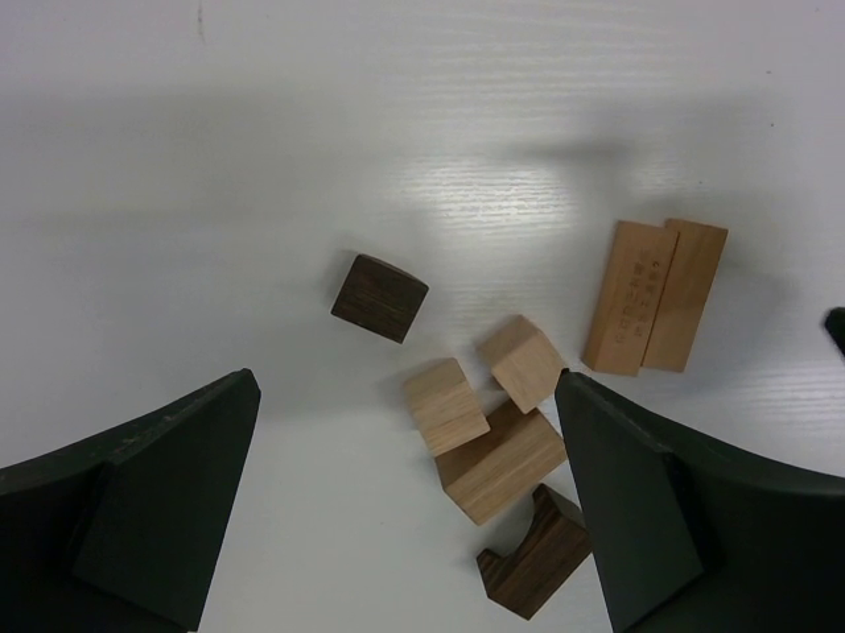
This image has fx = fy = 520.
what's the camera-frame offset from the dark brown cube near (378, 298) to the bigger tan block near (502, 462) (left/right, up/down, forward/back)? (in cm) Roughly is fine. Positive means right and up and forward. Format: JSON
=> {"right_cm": 6, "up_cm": -8, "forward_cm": 1}
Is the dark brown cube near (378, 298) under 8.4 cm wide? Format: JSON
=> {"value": true}
